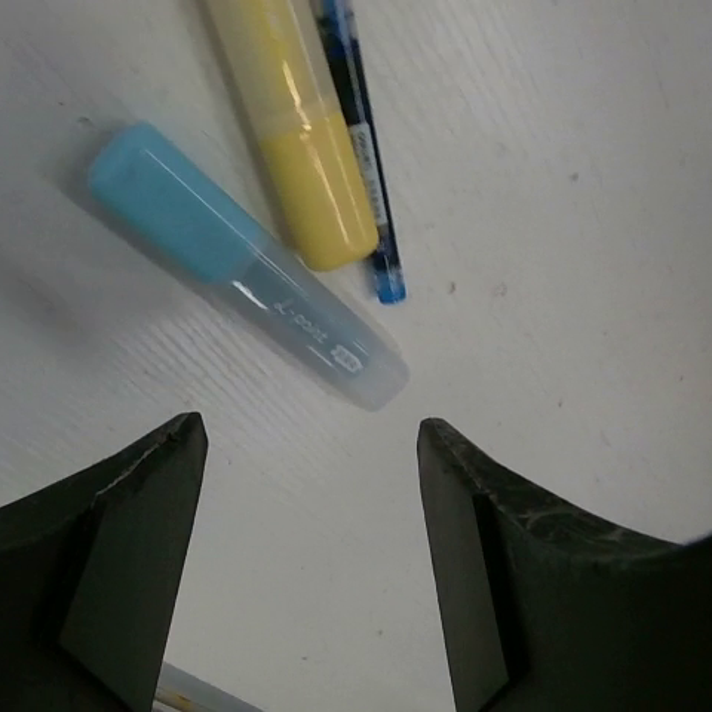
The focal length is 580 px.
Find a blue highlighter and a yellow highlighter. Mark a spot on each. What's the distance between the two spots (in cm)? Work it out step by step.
Blue highlighter: pixel (144, 181), depth ≈ 14.4 cm
Yellow highlighter: pixel (270, 36), depth ≈ 14.0 cm
Offset in the image plane ≈ 4.7 cm
Depth offset = 14.4 - 14.0 = 0.4 cm
Distance = √(offset in the image plane² + depth offset²) = √(4.7² + 0.4²) = 4.7 cm
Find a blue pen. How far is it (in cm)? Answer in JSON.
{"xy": [386, 258], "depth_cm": 18.4}
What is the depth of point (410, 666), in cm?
30.2
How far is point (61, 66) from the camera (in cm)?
14.3
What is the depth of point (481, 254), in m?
0.202
